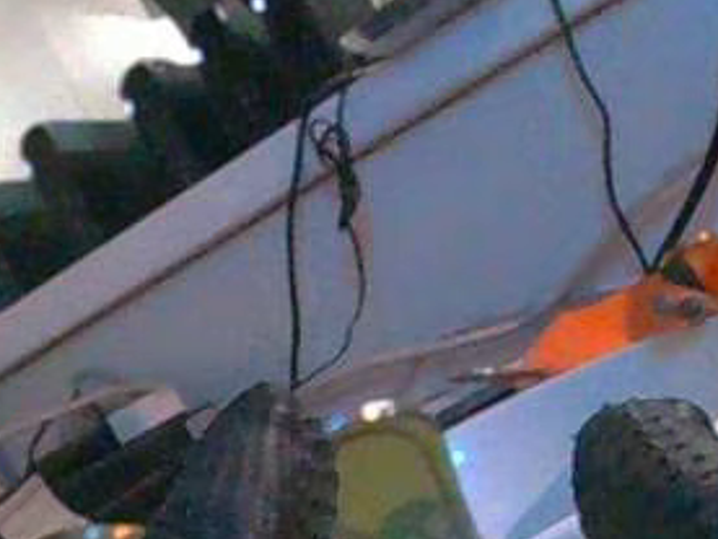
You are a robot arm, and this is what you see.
### How far away does the surface at (309,14) sit from the point where this was shot? (in centimetres) Number only.
68.9

### Need the camera-distance difference: the surface at (125,239) minus the surface at (553,237). (in centimetres) Number only.
9.3

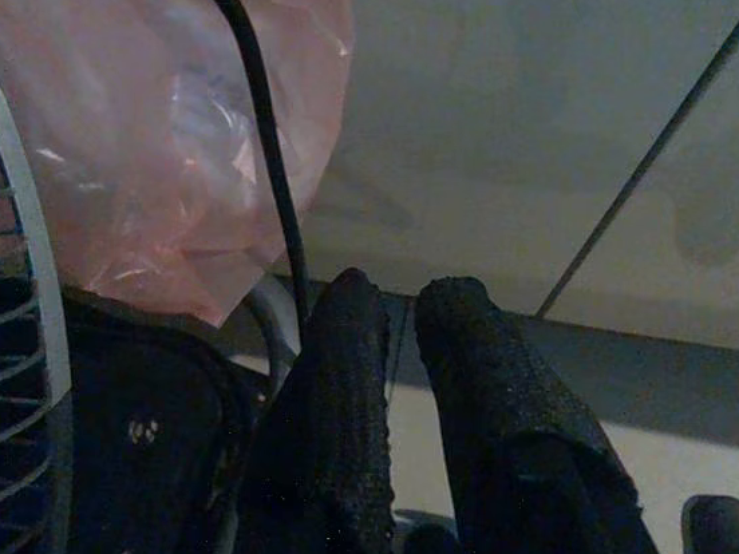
### How far away does the surface at (678,66) sit from the point where this was shot? (in centimetres) Number only.
25.9

### Need the camera-distance difference: the surface at (727,212) minus the surface at (608,15). (in centimetres) Number only.
12.3

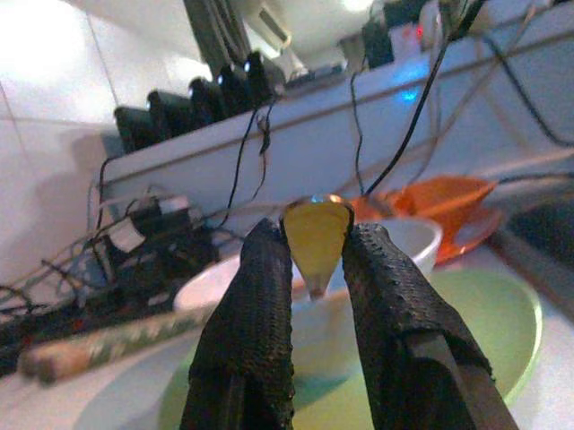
### How far away does the surface at (36,231) sit from the point where this was shot? (in centimetres) Number only.
58.5

### Need the camera-distance difference: the surface at (138,198) minus the surface at (417,169). (in centimetres) Number only.
11.1

